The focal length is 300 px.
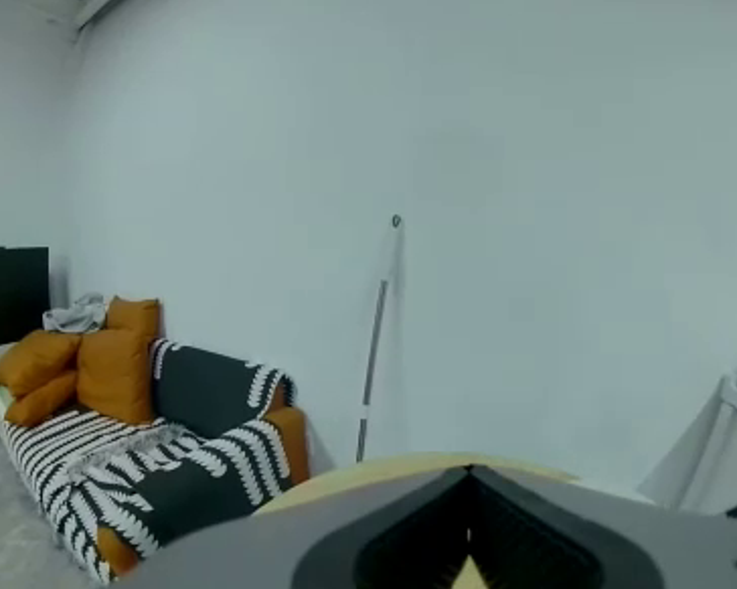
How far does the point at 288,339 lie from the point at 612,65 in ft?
4.055

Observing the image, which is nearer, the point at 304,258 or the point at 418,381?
the point at 418,381

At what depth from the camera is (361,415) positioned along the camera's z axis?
80.9 centimetres

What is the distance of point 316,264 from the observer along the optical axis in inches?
36.43

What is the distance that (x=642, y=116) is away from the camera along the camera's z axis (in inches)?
20.44

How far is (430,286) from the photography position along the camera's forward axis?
79.1cm

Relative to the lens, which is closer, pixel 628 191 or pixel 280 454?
pixel 628 191

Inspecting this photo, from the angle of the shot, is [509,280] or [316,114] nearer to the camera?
[509,280]

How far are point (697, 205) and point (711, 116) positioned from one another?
281 mm

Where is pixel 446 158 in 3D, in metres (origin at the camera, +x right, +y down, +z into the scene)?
(0.185, -0.355, 0.745)

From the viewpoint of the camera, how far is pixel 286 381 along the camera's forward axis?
3.323 ft

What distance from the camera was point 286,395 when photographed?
1.013m

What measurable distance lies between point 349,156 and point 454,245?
0.394m

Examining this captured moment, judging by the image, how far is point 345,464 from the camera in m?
0.981

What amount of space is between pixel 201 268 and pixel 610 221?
1.315 m

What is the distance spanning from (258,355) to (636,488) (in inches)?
52.21

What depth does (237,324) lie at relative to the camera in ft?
3.567

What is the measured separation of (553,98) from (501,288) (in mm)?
526

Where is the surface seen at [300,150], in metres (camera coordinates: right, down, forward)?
(-0.217, -0.427, 0.918)

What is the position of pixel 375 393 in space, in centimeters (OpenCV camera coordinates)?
(1.3, 29.3, 89.3)

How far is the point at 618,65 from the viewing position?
530mm
